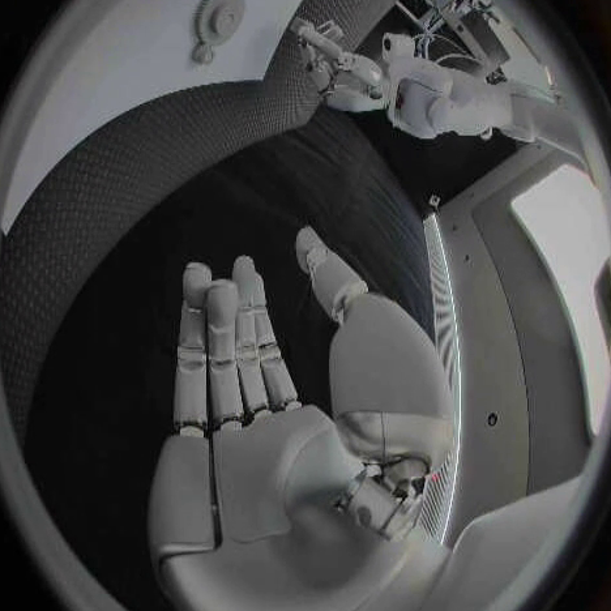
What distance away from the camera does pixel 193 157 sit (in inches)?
8.71

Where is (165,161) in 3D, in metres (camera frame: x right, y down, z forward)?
(-0.199, -0.165, 0.169)

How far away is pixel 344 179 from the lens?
4.132 ft

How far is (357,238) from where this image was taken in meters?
1.175

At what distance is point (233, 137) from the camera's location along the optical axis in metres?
0.280

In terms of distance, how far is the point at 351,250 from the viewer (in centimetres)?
111.2

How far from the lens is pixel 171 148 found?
0.165 metres

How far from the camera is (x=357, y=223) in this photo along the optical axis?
47.88 inches

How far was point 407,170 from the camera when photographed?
2.064m

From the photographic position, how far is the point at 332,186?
1147 mm
